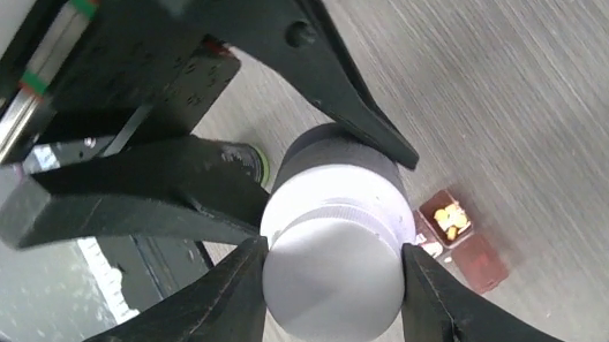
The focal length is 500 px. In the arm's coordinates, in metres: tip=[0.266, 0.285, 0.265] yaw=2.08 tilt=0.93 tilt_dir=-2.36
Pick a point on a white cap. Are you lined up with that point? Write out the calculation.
White cap: at (337, 228)
Spot straight below the gripper: (331, 251)
Error right in the image ≈ 0.008 m
Error up in the image ≈ 0.008 m
Image right, in the arm's axes = (cos(yaw), sin(yaw)) = (cos(2.08), sin(2.08)) = (-0.487, 0.873)
Image up, in the arm's axes = (-sin(yaw), cos(yaw)) = (-0.873, -0.487)
Move = error right · image right + error up · image up = 0.008 · (-0.487, 0.873) + 0.008 · (-0.873, -0.487) = (-0.011, 0.003) m
New position = tip + move = (0.266, 0.285) + (-0.011, 0.003) = (0.255, 0.288) m
Distance to move = √((-0.011)² + 0.003²) = 0.011 m
Lined up (within 0.02 m)? 0.011 < 0.02, so yes
